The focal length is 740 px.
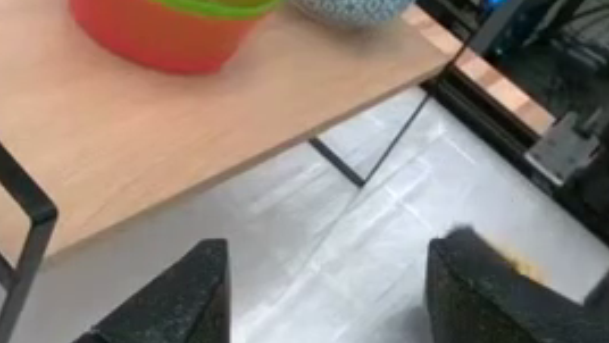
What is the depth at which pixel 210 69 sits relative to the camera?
40.3 centimetres

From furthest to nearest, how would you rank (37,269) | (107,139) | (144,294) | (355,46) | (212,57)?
(355,46)
(212,57)
(107,139)
(37,269)
(144,294)

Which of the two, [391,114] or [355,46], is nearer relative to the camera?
[355,46]

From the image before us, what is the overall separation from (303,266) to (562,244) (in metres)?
0.324

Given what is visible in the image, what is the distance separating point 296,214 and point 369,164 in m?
0.127

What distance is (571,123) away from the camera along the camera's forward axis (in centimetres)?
90.1

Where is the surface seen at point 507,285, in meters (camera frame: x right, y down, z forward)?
(0.024, 0.014, 0.090)

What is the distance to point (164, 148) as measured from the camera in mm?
345

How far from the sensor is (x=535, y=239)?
2.415 feet

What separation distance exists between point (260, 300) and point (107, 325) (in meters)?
0.446

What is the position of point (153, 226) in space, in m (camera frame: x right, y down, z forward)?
(-0.107, 0.038, 0.517)

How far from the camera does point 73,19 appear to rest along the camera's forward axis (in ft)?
1.248

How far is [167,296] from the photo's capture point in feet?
0.274

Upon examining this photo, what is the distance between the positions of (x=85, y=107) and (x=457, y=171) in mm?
500

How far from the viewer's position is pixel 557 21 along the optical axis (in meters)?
2.779

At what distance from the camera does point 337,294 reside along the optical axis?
21.87 inches

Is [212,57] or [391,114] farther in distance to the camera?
[391,114]

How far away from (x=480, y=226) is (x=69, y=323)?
0.414 m

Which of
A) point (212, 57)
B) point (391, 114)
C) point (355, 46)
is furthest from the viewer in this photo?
point (391, 114)

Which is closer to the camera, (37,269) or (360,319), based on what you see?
(37,269)

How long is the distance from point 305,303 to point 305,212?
93mm

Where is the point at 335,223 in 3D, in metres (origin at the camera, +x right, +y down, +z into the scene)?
(0.024, 0.043, 0.613)

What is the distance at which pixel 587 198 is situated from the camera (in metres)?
0.797
